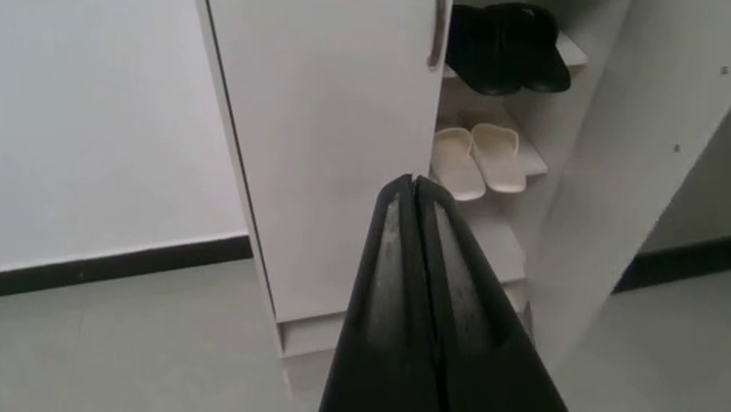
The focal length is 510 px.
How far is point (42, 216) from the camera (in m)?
1.084
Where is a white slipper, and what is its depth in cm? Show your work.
Location: (495, 139)
Edge pixels: (477, 162), (515, 154)
Apparent span = √((515 - 477)² + (162 - 154)²) = 39 px
Physical span ≈ 7.8 cm
Distance = focal length · physical span / apparent span = 510 · 7.8 / 39 = 102.0 cm
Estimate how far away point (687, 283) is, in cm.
132.1
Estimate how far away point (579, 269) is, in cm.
97.2
